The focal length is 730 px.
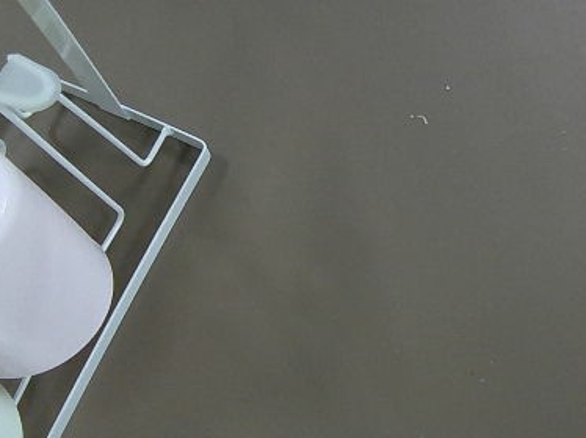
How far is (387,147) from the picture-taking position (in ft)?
1.416

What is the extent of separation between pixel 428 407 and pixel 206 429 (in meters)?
0.119

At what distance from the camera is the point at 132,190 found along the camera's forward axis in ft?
1.422

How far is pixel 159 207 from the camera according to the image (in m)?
0.429

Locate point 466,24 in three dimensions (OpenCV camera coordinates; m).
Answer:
(0.109, -0.123, 0.453)

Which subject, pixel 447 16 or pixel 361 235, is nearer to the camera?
pixel 361 235

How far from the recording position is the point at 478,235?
1.350ft

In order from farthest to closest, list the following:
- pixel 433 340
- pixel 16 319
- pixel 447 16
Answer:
pixel 447 16, pixel 433 340, pixel 16 319

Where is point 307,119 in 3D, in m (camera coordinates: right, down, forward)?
(0.009, -0.060, 0.440)

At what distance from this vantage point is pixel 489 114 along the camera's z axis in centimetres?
43.4

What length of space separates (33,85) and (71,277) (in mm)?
77

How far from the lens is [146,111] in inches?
17.68

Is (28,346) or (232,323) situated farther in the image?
(232,323)

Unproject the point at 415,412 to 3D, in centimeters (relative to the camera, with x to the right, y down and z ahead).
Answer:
(6.6, 10.4, 38.5)

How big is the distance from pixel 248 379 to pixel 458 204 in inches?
6.11

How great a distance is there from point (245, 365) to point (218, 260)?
61 mm

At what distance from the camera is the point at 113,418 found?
39.5 cm

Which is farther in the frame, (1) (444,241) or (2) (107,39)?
(2) (107,39)

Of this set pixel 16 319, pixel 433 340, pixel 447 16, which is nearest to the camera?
pixel 16 319

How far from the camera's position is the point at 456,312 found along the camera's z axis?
0.399 m

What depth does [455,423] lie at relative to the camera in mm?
381

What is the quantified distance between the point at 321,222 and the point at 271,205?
0.101 feet

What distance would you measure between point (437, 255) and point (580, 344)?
93mm
